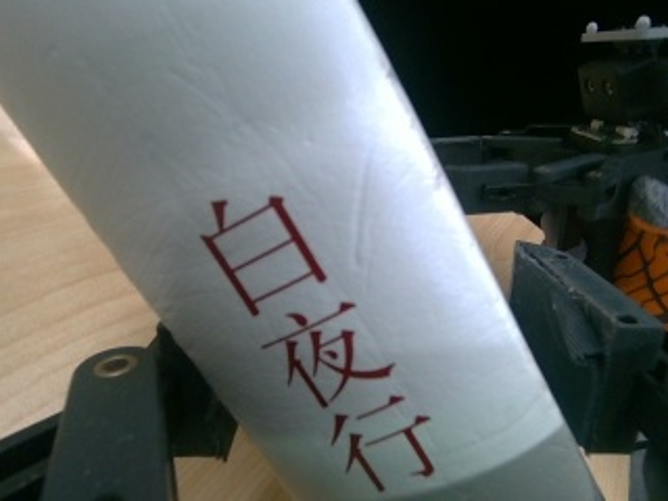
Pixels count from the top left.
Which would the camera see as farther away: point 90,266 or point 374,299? point 90,266
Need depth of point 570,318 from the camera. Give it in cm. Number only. 7.7
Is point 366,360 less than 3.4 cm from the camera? nope
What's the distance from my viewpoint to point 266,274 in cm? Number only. 6.1
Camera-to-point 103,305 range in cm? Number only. 19.1
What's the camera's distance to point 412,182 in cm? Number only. 6.0
